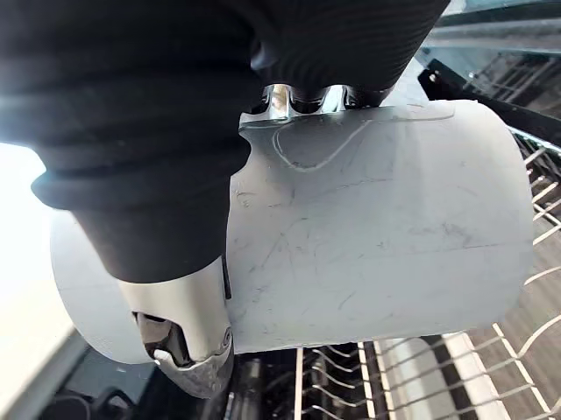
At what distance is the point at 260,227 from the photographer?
8.1 centimetres

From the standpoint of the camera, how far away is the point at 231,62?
0.159 feet

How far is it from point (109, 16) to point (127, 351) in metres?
0.097

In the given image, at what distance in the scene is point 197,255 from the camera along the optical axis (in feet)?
0.205

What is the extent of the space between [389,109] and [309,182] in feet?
0.126

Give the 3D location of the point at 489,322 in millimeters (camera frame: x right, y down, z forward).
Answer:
(75, 35, 91)

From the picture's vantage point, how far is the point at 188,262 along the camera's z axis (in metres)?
0.062

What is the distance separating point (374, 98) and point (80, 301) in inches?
4.81

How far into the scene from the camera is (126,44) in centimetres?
3.7

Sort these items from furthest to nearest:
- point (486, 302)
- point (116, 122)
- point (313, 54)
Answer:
1. point (486, 302)
2. point (313, 54)
3. point (116, 122)

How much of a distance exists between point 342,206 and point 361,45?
4.1 cm

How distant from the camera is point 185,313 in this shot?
6.8cm

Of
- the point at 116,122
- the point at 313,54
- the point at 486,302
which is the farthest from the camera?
the point at 486,302

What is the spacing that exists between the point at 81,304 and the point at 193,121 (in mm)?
77

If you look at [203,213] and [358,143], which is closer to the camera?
[203,213]

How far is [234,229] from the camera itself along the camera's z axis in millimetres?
81

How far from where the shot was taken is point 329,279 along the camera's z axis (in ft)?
0.270

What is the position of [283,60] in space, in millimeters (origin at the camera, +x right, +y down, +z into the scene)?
(3, -39, 64)

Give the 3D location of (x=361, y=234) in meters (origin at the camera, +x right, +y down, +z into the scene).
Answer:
(0.027, 0.004, 0.081)

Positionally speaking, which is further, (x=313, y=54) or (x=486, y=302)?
(x=486, y=302)

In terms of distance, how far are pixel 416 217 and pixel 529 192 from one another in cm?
3.5

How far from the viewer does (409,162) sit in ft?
0.272

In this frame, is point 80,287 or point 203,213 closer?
point 203,213
